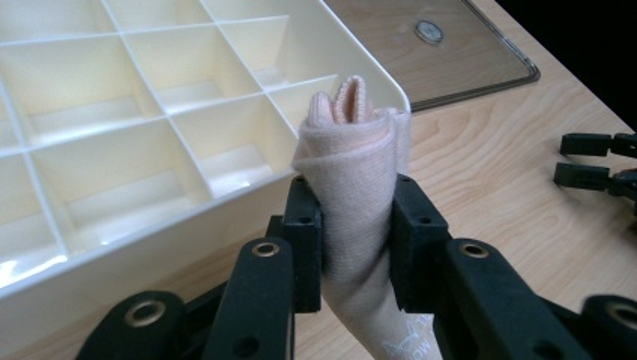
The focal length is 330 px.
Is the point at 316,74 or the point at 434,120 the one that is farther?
the point at 434,120

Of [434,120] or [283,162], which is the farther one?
[434,120]

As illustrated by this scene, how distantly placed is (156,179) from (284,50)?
138mm

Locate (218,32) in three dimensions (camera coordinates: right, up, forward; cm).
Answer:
(-6.5, 9.6, 20.9)

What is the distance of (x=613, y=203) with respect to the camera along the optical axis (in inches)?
13.35

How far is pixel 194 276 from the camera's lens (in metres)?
0.174

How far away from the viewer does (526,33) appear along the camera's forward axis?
1.646ft

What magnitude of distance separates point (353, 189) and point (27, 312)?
0.111 metres

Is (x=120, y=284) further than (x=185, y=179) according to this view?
No

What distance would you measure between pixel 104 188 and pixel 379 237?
15.9cm

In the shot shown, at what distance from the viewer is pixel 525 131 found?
0.356m

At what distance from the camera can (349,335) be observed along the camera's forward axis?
184mm

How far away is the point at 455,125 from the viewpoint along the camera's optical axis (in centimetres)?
32.0

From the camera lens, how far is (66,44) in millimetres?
166

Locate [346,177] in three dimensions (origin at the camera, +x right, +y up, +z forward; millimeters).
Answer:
(7, 1, 81)

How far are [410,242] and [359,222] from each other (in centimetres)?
1.4

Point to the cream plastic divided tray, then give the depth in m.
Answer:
(149, 135), 0.162 m

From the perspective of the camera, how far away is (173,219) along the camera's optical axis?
0.356 ft
